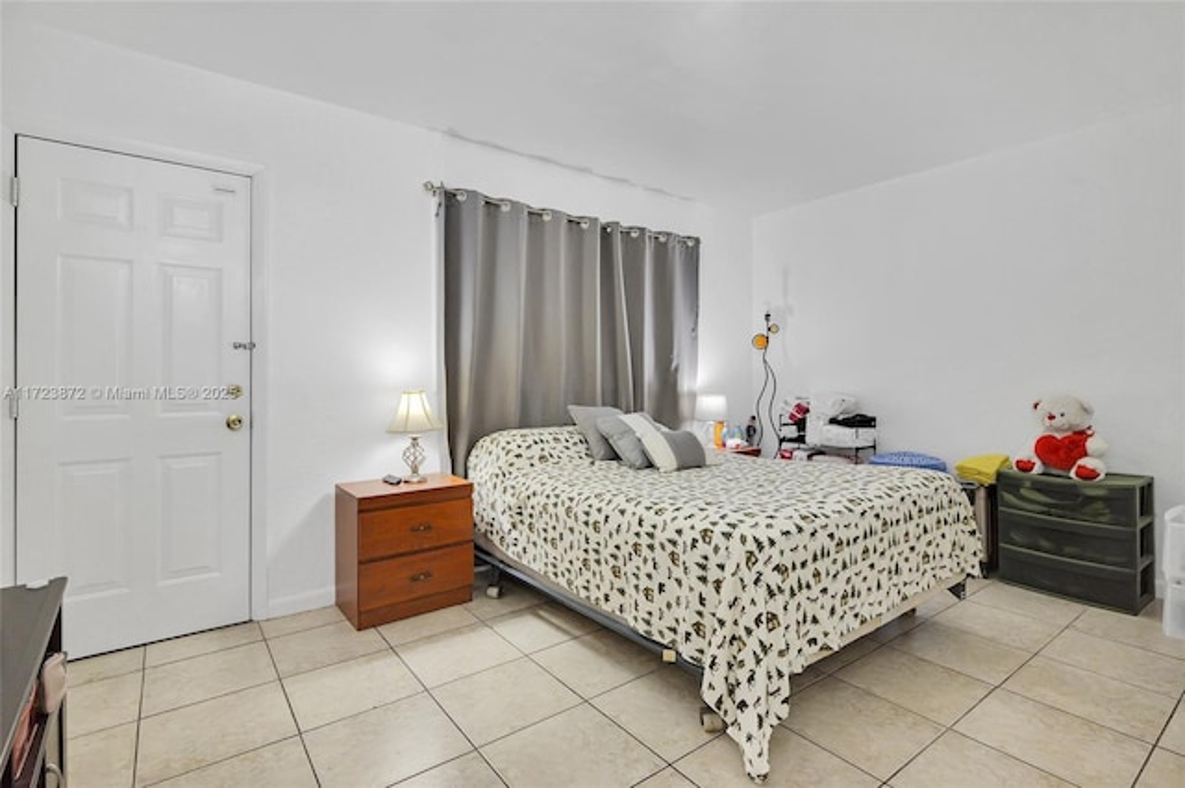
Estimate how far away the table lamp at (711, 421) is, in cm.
454.3
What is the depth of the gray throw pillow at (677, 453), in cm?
318.7
